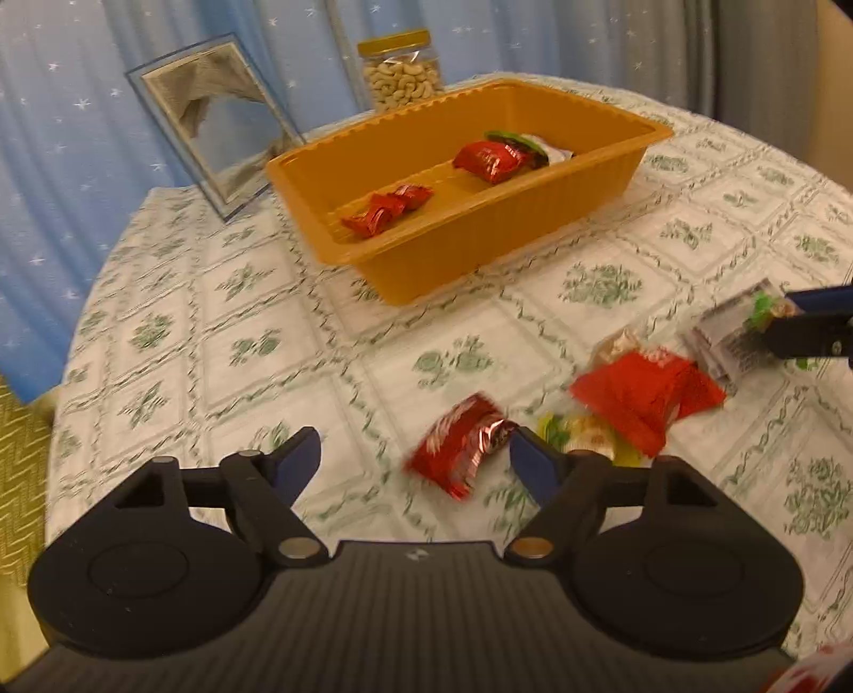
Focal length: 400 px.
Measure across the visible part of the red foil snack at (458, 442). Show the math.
Real size ≈ 2.6 cm
Opposite edges: (433, 425), (484, 459)
Size in the image = √((484 − 433)² + (459 − 425)²) = 61 px
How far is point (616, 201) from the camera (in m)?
0.276
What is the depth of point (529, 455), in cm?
11.5
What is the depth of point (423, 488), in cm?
16.1
